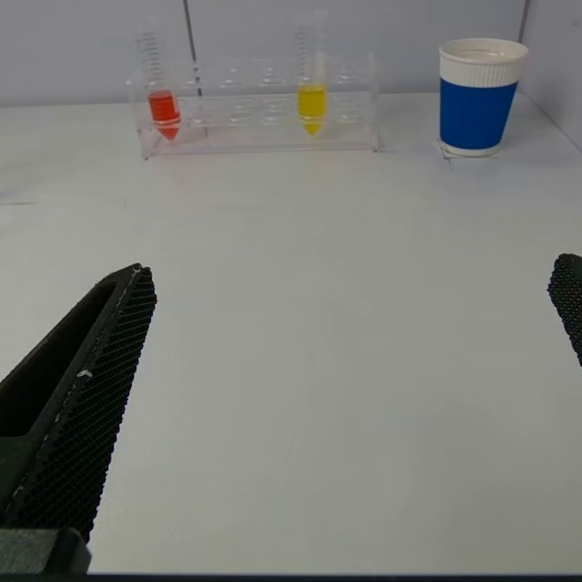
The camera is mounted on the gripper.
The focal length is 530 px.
the blue-and-white paper cup seen at (482, 61)_width: 6.3 cm
physical length of the blue-and-white paper cup seen at (482, 61): 10.8 cm
